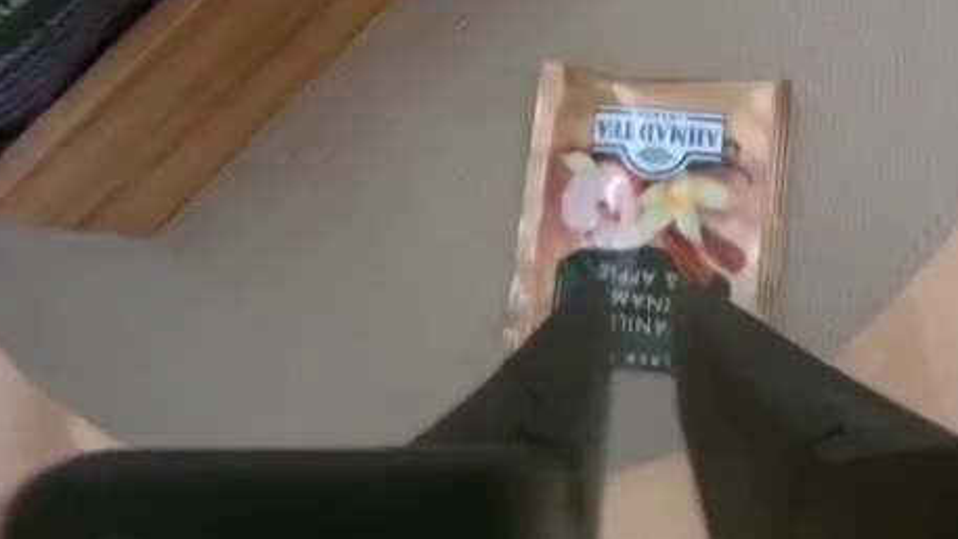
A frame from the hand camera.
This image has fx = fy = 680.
How far in the gripper's pointing direction does the pale beige sachet at (646, 210) lie beyond the fingertips?
A: 4.4 inches
B: 2.4 inches
=> B: 2.4 inches
